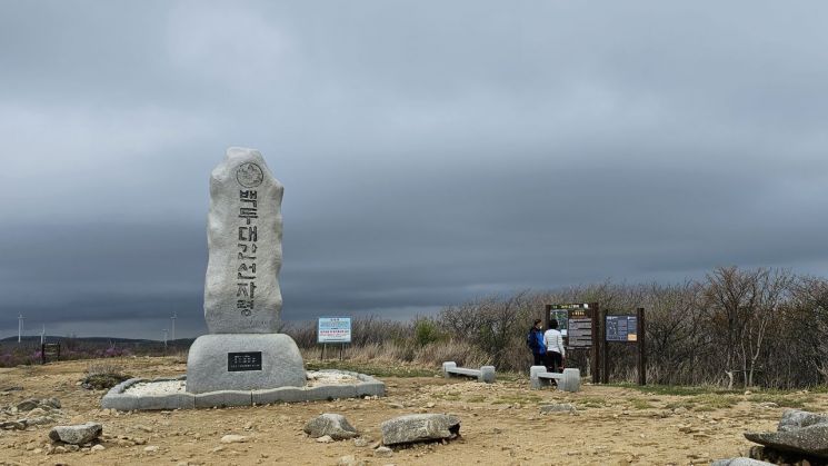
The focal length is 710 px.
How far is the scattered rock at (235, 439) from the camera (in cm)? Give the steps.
Opposite edges: (220, 439), (247, 438)
True size ≈ 32.6 cm
Apparent size = √((247 − 220)² + (439 − 438)²) = 27 px
Distance from the camera = focal length × true size / apparent size = 710 × 32.6 / 27 = 857.3 cm
